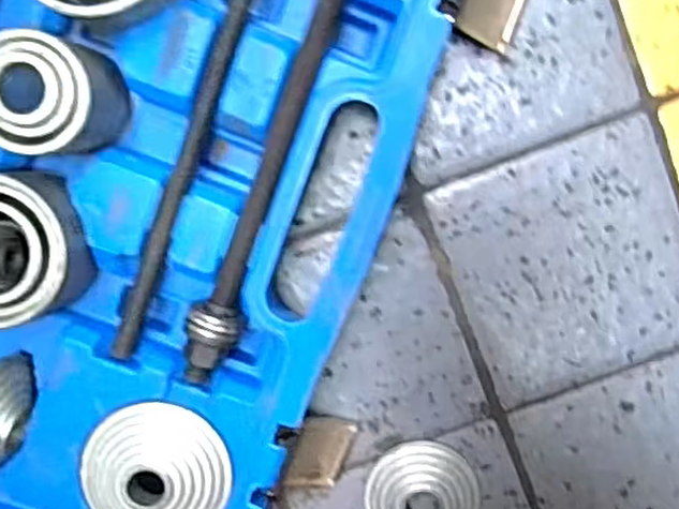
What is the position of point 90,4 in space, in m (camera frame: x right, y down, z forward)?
(-0.124, -0.127, 0.386)

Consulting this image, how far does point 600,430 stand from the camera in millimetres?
458

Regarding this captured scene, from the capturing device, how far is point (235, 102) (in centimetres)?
41.1

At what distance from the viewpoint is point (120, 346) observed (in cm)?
43.5

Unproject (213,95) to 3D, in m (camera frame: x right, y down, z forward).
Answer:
(-0.068, -0.088, 0.414)

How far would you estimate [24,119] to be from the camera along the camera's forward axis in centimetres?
38.5

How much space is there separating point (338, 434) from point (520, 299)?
147mm

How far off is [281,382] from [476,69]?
0.724ft

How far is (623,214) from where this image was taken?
44.2 centimetres

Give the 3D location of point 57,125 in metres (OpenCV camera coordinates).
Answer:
(-0.141, -0.065, 0.386)

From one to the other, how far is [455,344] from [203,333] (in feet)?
0.515

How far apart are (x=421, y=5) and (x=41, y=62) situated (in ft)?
0.640

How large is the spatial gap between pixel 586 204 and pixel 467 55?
119 mm

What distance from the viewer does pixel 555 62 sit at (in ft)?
1.424

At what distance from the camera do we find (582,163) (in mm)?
439

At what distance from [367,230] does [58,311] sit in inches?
7.63

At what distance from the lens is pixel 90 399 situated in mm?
442

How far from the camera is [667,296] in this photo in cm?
44.5
